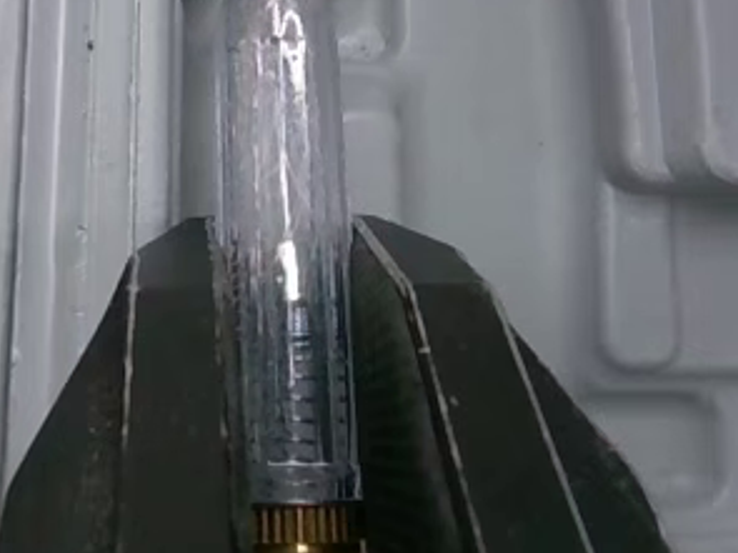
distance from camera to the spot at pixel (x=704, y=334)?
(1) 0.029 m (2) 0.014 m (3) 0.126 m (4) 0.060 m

3

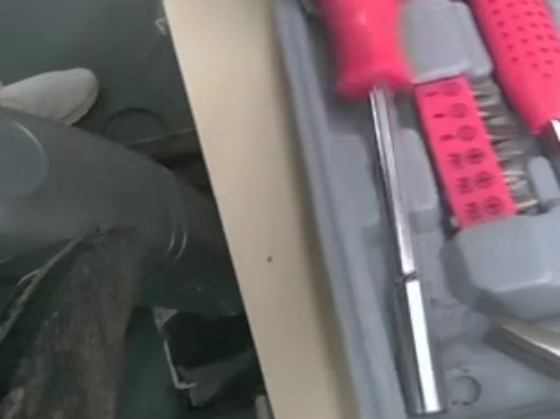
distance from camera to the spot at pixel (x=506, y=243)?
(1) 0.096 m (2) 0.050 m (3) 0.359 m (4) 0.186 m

4

